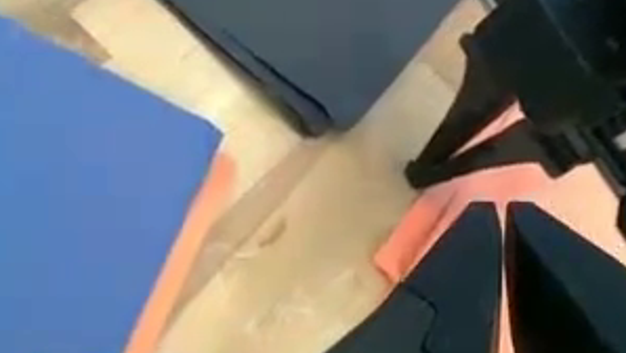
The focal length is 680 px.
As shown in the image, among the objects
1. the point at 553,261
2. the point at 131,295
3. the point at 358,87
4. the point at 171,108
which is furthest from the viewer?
the point at 358,87

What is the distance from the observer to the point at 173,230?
10.40 inches

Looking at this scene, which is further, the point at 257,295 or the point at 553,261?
the point at 257,295

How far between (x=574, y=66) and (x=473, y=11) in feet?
0.692

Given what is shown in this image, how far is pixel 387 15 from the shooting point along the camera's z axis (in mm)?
375

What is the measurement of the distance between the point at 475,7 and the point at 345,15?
11.1 cm

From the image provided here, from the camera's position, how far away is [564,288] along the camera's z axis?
7.0 cm

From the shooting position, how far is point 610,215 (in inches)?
15.87

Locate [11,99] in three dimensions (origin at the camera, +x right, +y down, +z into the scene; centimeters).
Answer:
(-10.3, -2.8, 25.5)

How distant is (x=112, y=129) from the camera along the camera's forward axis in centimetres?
26.8

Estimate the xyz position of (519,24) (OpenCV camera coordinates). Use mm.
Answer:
(74, -54, 231)

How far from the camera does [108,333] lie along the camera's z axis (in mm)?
239

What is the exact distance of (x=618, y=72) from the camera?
223mm

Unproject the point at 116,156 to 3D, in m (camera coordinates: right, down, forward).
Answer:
(-0.070, -0.008, 0.265)

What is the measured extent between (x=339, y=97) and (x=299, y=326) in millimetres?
113

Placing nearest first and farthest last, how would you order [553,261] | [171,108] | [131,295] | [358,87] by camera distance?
[553,261], [131,295], [171,108], [358,87]

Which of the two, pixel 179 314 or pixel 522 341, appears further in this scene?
pixel 179 314

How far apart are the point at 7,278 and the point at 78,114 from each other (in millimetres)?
64

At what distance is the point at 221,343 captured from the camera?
0.838ft

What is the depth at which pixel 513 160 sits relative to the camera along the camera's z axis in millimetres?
292

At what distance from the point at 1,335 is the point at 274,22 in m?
0.176

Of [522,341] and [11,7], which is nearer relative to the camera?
[522,341]

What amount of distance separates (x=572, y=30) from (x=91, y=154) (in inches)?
6.98
